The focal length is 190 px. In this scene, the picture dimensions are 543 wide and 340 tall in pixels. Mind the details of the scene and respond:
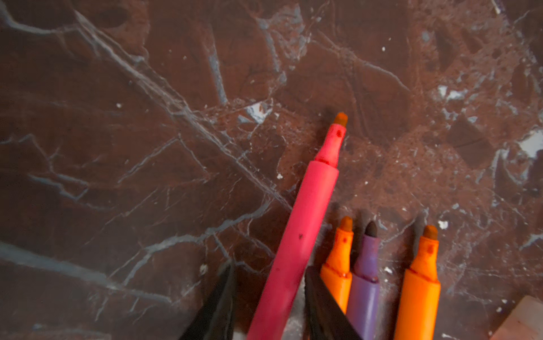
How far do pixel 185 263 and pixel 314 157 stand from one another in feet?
0.27

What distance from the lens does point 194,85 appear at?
0.308 feet

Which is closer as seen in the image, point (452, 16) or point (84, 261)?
point (84, 261)

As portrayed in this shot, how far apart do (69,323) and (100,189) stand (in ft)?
0.20

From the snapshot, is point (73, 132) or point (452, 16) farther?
point (452, 16)

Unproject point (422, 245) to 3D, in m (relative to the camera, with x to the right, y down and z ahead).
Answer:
(0.082, 0.038, 0.103)

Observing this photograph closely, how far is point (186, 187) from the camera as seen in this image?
94 millimetres

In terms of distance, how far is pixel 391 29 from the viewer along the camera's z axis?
106 mm

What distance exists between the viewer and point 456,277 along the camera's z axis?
0.374 ft

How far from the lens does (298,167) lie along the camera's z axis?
0.332ft

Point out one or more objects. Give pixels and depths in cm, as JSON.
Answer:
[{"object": "purple pen", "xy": [365, 279], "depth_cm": 9.4}, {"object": "red-pink pen", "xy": [305, 224], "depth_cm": 8.6}]

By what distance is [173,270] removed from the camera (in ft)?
0.31

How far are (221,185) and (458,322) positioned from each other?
160 mm

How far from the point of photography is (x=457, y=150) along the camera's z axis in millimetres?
113

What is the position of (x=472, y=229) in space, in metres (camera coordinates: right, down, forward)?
(0.122, 0.034, 0.115)

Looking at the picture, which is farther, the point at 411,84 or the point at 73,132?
the point at 411,84

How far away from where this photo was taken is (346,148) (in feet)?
0.34

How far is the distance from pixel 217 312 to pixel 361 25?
0.14m
